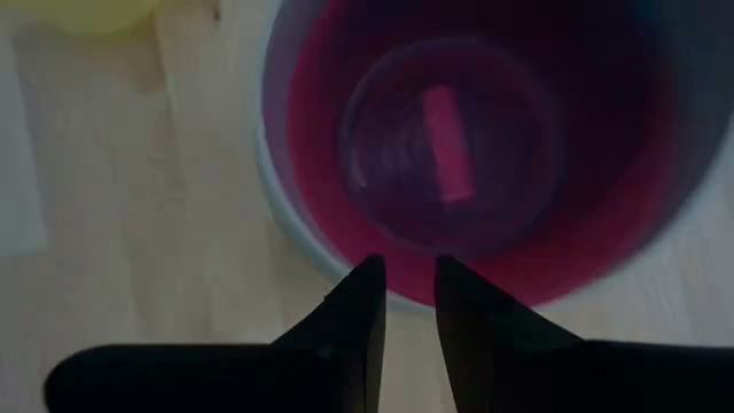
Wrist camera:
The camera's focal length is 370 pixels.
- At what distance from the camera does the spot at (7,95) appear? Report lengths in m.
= 0.226
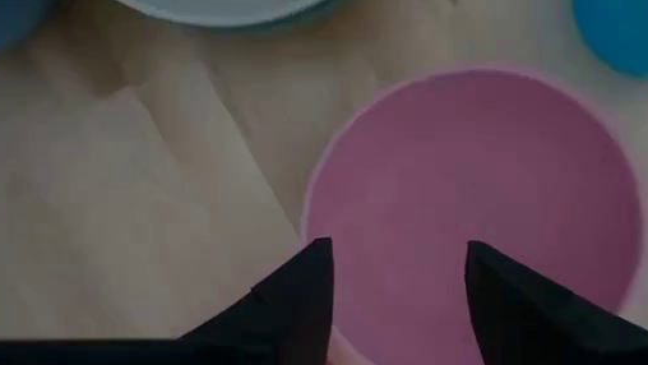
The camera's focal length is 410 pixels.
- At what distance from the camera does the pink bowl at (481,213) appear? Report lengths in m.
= 0.233
